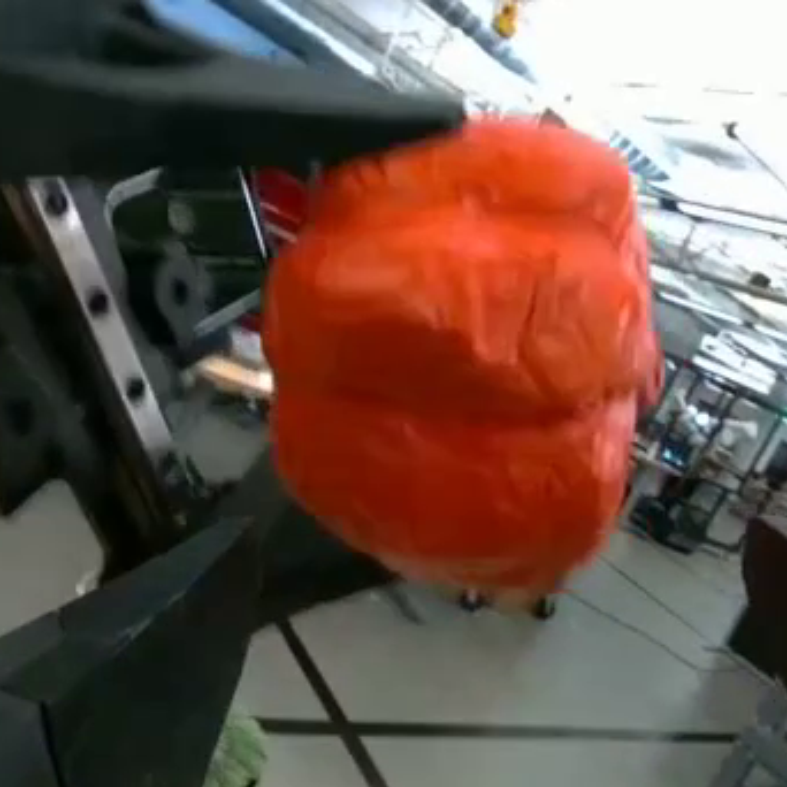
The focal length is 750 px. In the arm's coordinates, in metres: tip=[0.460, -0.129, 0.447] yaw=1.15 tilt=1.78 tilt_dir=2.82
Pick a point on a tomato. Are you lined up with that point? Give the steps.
Tomato: at (461, 357)
Where the gripper would land if lowered vertically: (500, 545)
Gap right in the picture: about -0.017 m
Gap up in the picture: about -0.001 m
Picture right, in the arm's axes = (cos(yaw), sin(yaw)) = (cos(1.15), sin(1.15)) = (0.408, 0.913)
Picture up, in the arm's axes = (-sin(yaw), cos(yaw)) = (-0.913, 0.408)
Move = gap right * picture right + gap up * picture up = -0.017 * (0.408, 0.913) + (-0.001) * (-0.913, 0.408) = (-0.006, -0.016) m
Target = tip + move = (0.460, -0.129) + (-0.006, -0.016) = (0.454, -0.145) m
Distance to move = sqrt((-0.006)^2 + (-0.016)^2) = 0.017 m
Lined up (within 0.02 m)? 0.017 < 0.02, so yes
